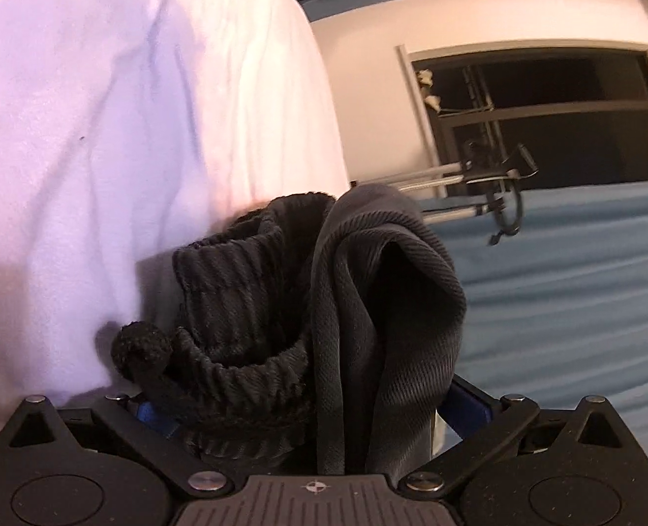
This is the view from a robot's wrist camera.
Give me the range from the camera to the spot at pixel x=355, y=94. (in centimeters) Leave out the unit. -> 146.7
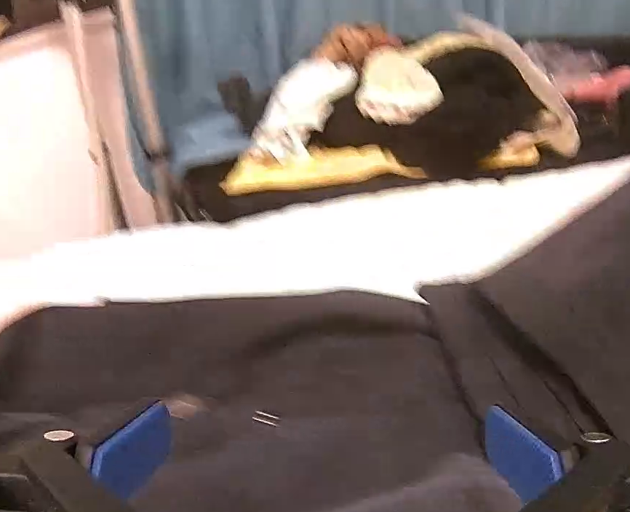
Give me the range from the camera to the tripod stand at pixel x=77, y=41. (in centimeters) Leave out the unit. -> 100.8
